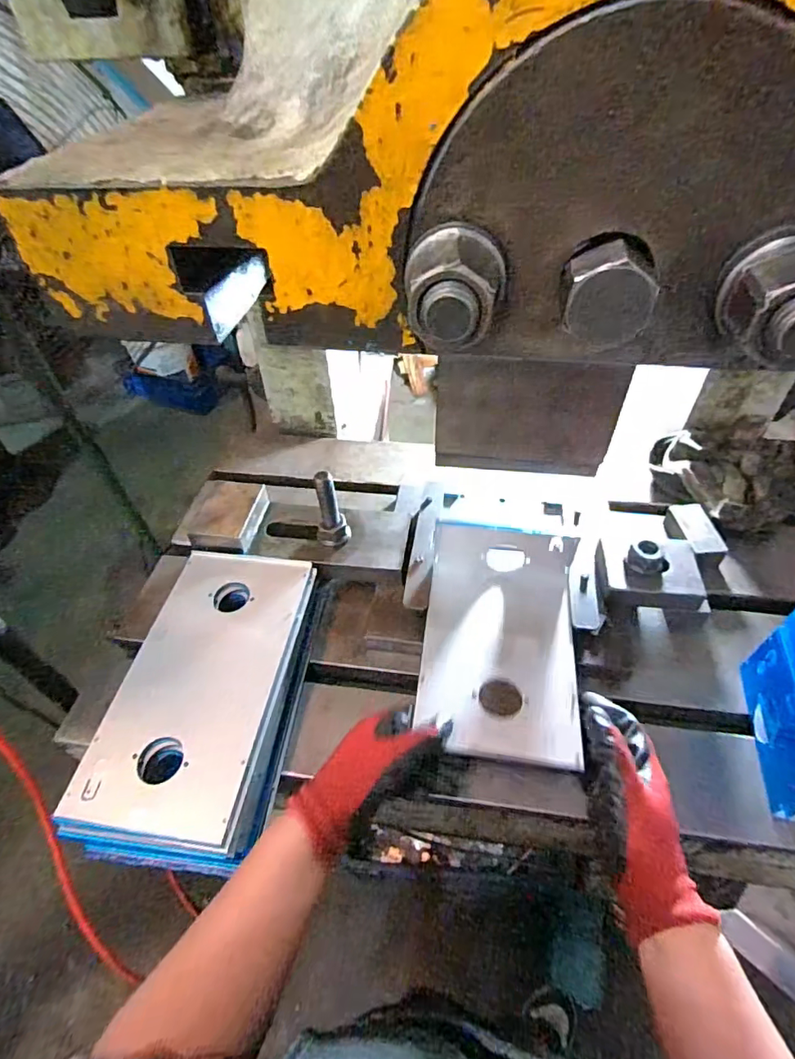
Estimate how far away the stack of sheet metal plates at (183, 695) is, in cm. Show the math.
Edge pixels: (289, 560), (135, 865)
Real size ≈ 33.6 cm
Size in pixels = √((289 - 135)² + (865 - 560)²) = 342 px
Focal length ≈ 520 px
Distance from the camera = focal length · real size / size in pixels = 520 · 33.6 / 342 = 51.1 cm
